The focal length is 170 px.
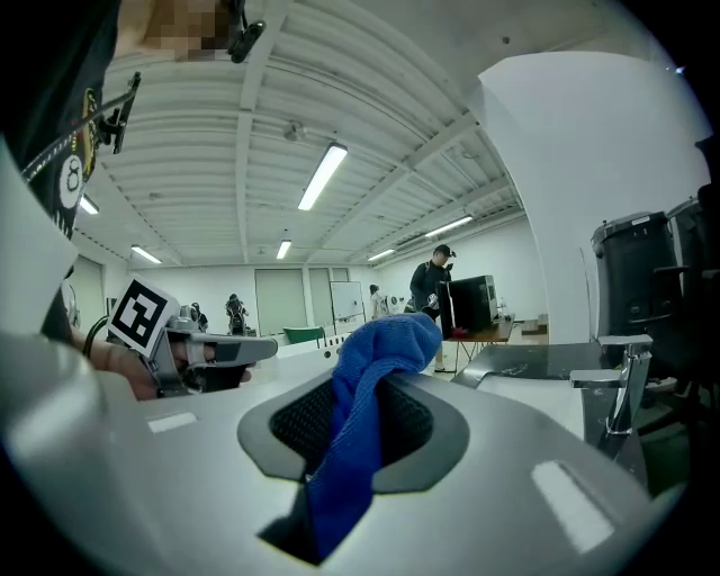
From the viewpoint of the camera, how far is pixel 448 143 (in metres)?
1.461

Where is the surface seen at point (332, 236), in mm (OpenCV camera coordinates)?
(-642, -1137, 3930)

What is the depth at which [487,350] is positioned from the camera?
0.618 metres

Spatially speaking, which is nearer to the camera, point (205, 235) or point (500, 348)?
point (500, 348)

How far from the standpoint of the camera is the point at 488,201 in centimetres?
304.6

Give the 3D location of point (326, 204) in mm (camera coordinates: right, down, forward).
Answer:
(-587, -1449, 2862)

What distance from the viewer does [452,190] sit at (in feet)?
9.038

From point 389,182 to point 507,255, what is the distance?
3.411 m

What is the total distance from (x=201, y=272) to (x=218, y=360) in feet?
19.232

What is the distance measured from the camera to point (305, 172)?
6.554 feet

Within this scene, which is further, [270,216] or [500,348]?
[270,216]

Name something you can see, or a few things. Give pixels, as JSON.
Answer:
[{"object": "cloth", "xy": [361, 416]}]

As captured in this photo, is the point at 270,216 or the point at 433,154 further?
the point at 270,216

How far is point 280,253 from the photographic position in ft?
12.966

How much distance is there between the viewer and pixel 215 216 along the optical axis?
238.7 cm

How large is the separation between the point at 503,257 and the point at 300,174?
4.614 metres

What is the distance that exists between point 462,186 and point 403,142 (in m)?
1.679

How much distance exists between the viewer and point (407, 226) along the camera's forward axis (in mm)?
4142
